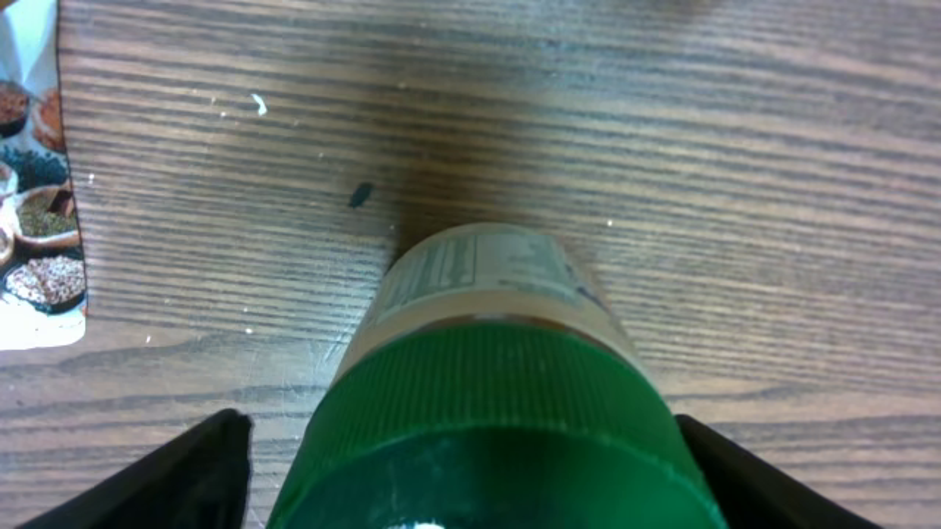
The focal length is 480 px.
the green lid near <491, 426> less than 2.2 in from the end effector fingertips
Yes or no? Yes.
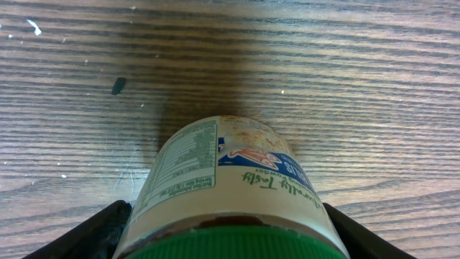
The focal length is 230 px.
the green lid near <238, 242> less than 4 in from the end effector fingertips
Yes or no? Yes.
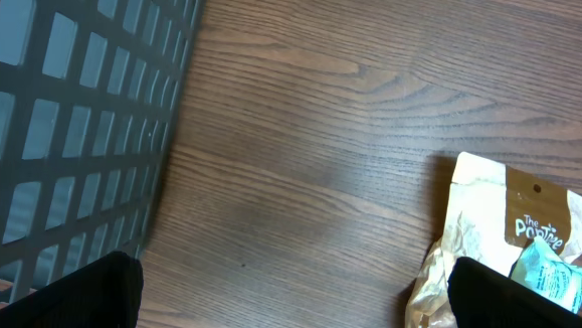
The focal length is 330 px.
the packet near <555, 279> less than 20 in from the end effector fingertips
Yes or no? Yes.
